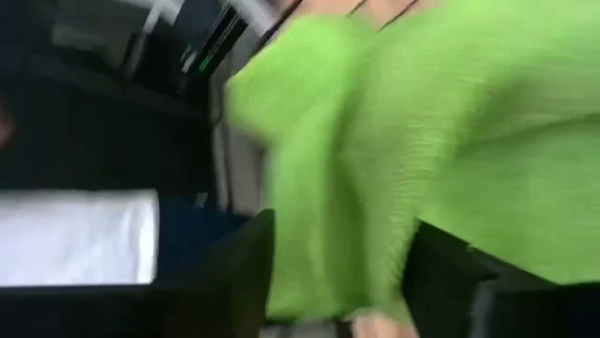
Depth reading at the green cloth near (426, 120)? A rough figure will do.
Approx. 10 cm.
how much up/down does the arm need to go, in the tool frame, to face the green cloth near (426, 120) straight on
A rough figure will do.
Up 4 cm.
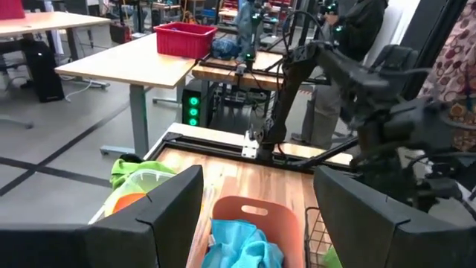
Depth reading at the blue towel near (242, 249)? A rough figure will do.
Approx. 45 cm.
how much up/down does the arm need to go, in the tool frame, to face the blue towel near (242, 249) straight on
A rough figure will do.
Down 30 cm.
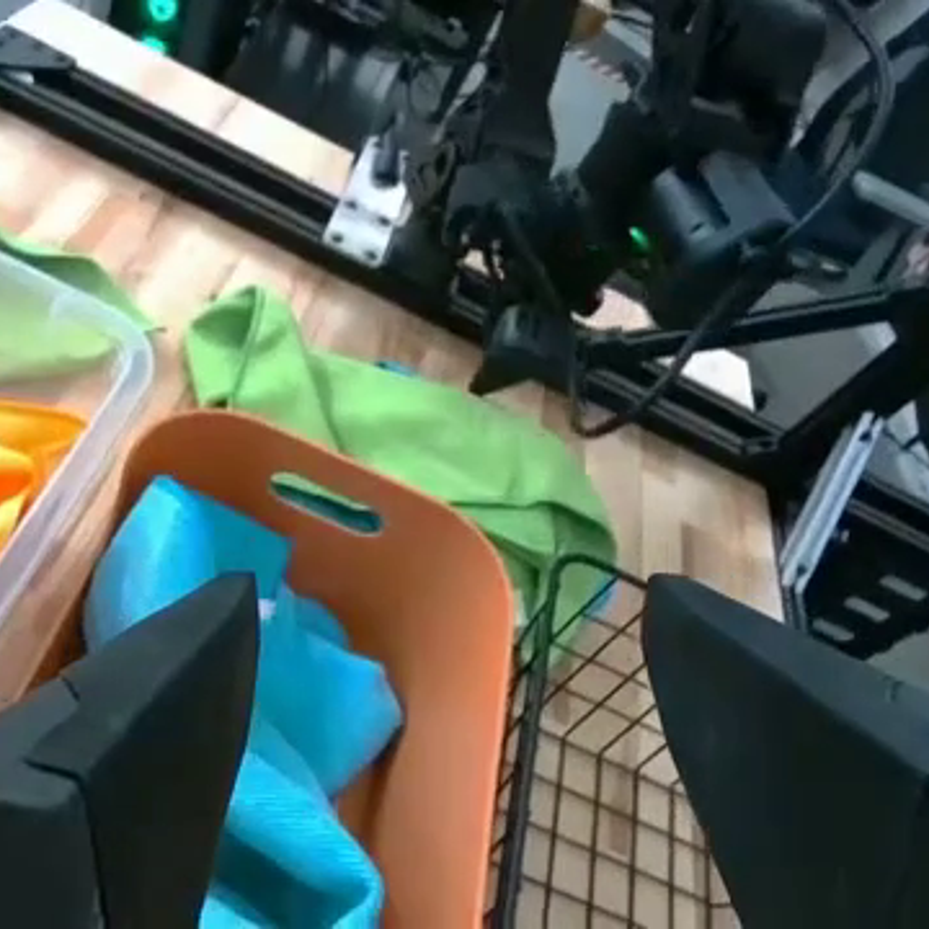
Depth reading at the green towel near (434, 437)? A rough figure will do.
Approx. 52 cm.
how much up/down does the arm need to go, in the tool frame, to face the blue towel near (318, 731) straight on
A rough figure will do.
Down 19 cm.
